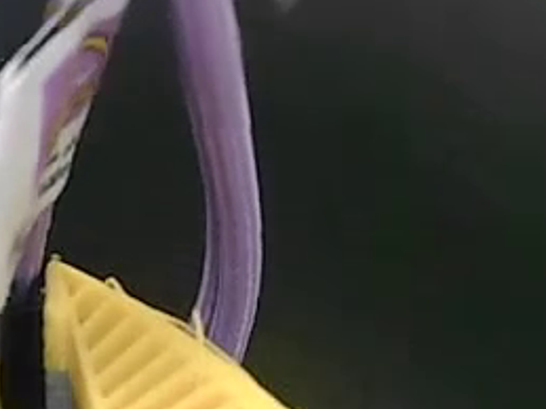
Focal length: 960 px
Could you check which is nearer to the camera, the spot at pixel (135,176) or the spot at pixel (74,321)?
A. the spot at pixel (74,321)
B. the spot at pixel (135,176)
A. the spot at pixel (74,321)
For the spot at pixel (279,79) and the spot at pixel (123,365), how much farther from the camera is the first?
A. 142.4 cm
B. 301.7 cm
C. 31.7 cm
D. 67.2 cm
C. 31.7 cm
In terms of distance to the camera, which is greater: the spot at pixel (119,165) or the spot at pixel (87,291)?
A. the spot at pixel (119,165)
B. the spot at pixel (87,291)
A. the spot at pixel (119,165)
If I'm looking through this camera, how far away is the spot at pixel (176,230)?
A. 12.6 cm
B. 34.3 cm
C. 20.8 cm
B. 34.3 cm
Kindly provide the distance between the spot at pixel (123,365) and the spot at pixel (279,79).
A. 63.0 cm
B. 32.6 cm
B. 32.6 cm
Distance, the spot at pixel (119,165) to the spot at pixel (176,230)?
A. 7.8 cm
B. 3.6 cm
B. 3.6 cm
